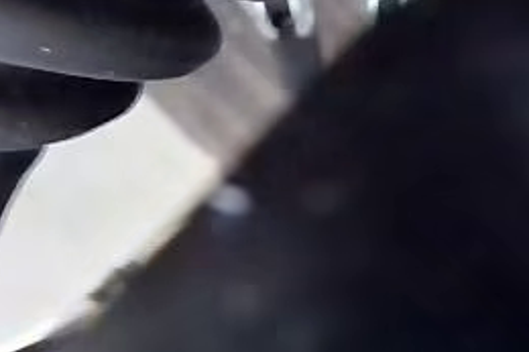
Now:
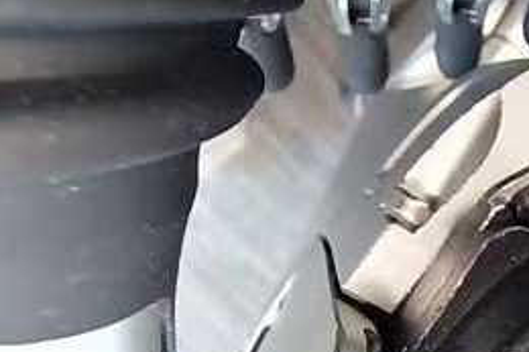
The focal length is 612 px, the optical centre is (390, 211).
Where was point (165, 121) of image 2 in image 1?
on the gripper
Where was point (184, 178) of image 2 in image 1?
on the gripper
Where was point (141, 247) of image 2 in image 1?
on the gripper
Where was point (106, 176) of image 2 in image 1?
on the gripper
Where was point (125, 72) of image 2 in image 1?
on the gripper
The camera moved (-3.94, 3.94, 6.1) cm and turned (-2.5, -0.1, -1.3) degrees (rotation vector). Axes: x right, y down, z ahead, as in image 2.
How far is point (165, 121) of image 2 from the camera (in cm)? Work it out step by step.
Same point in image 1: it moves with the camera, so can't triangulate
Estimated depth ≈ 5.5 cm
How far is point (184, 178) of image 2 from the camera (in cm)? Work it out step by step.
Same point in image 1: it moves with the camera, so can't triangulate
Estimated depth ≈ 6.3 cm
